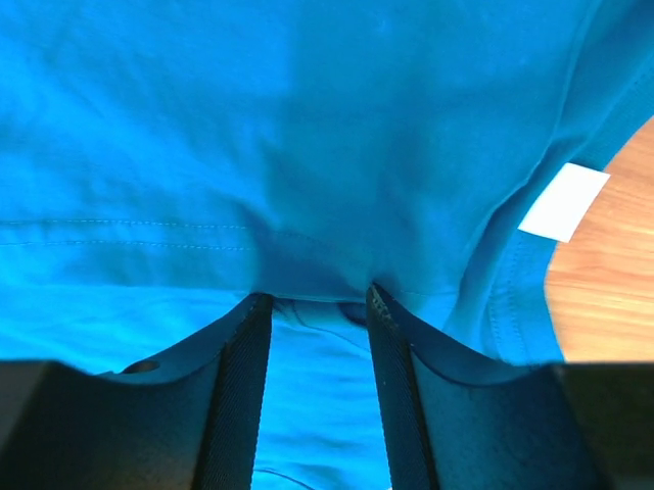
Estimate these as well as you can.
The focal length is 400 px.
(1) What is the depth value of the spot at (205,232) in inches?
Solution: 5.3in
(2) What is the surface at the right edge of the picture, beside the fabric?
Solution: A light brown wood-grain surface
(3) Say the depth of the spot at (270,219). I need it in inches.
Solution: 5.3in
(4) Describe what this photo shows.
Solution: A close view from above of blue fabric with stitched hems, which looks like a piece of clothing, lying on a wood-grain surface. Two dark gripper fingers reach in from the bottom of the picture, with their tips at a fold in the fabric. A small white tag sticks out from the cloth on the right.
